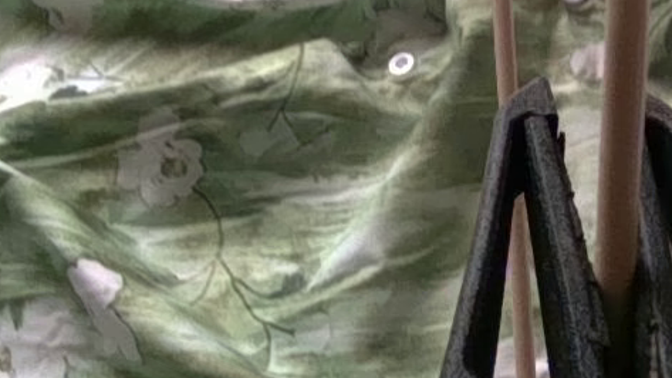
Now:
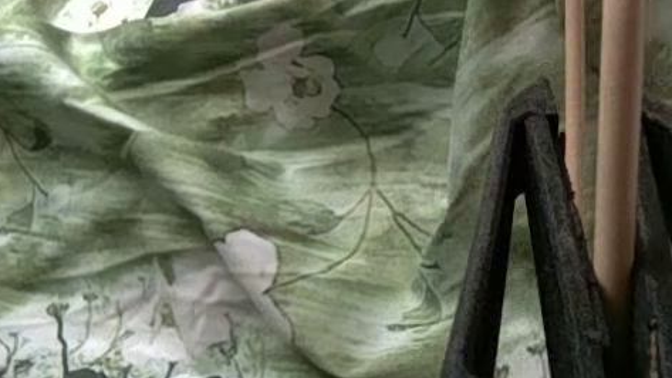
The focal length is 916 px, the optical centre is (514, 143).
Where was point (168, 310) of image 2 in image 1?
[6, 355]
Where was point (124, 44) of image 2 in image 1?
[15, 122]
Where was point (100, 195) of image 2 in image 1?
out of view
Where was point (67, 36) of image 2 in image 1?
out of view
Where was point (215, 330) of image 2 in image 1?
[51, 372]
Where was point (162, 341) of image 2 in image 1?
out of view
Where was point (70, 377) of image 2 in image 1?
out of view
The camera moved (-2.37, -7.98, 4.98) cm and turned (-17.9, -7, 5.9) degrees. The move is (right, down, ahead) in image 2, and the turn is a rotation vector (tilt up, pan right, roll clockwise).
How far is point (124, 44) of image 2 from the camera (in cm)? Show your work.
In image 1: (15, 122)
Lens distortion: small
Corrected for the turn = (15, 122) rotated by (17.9, 7, -5.9) degrees = (118, -119)
Shift in y = -119 − 44 = -163 px
Pixels from centre = -119 − 143 = -262 px
Depth = (focal length × move down − pixels from centre × move ahead) / shift = (916 × (-7.98) − (-262) × 4.98) / (-163) = (-7309.68 − (-1304.76)) / (-163) = -6004.92 / (-163) = 36.8 cm
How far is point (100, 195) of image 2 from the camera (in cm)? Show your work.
In image 1: out of view, so can't triangulate
Estimated depth ≈ 36.8 cm
